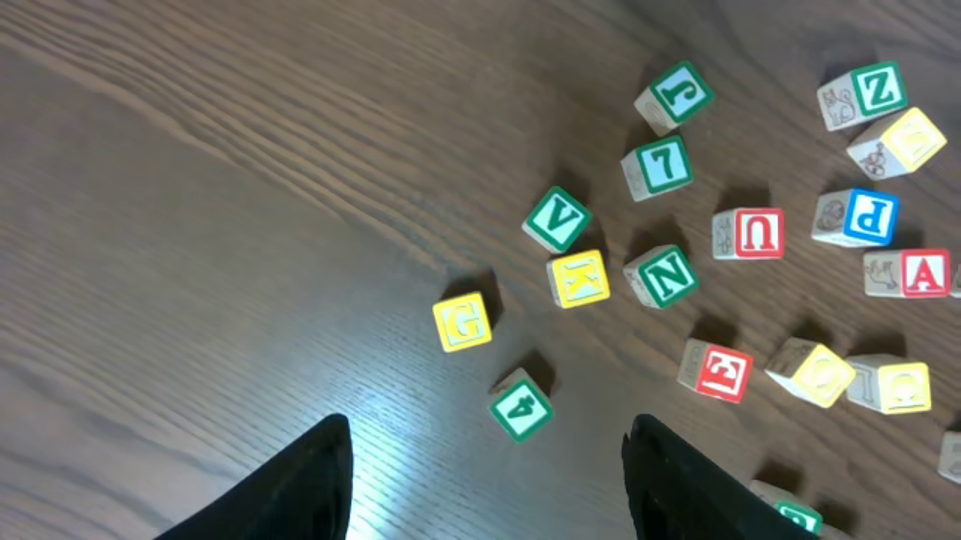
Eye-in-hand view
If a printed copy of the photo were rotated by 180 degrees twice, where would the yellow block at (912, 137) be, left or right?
right
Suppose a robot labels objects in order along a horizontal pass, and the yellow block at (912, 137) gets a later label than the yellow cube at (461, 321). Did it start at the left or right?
left
